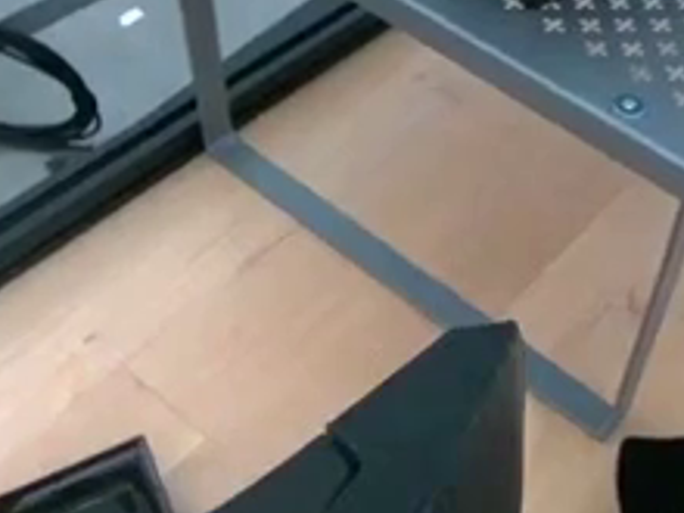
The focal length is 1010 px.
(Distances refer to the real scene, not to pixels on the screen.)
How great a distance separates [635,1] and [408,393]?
9.97 inches

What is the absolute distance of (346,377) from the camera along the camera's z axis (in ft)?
1.331

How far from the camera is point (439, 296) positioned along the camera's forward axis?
1.398 ft

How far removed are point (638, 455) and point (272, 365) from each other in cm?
14.7

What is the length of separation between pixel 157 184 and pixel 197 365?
97 mm

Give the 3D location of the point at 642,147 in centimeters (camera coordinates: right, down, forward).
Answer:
(8.2, -3.0, 26.8)

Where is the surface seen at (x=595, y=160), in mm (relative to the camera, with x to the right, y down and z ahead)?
(120, -46, 468)

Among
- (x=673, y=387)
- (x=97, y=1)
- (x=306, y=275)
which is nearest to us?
(x=673, y=387)

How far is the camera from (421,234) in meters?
0.447

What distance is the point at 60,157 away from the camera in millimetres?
1622

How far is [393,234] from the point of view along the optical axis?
17.64 inches

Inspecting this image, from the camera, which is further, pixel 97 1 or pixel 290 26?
pixel 97 1

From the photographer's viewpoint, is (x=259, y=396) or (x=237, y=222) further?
(x=237, y=222)

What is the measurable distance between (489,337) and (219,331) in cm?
33.4

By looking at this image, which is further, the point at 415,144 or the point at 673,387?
the point at 415,144

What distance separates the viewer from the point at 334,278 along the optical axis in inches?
17.16

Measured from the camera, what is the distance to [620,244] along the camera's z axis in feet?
1.434

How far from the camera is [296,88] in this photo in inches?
19.87

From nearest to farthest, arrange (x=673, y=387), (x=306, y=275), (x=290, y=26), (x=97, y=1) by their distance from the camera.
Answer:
(x=673, y=387) → (x=306, y=275) → (x=290, y=26) → (x=97, y=1)

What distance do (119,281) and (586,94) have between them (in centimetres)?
23.2

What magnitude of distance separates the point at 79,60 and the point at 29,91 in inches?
4.39

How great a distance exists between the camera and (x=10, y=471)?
392mm

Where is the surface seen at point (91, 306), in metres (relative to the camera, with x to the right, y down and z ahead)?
(-0.096, 0.018, 0.434)
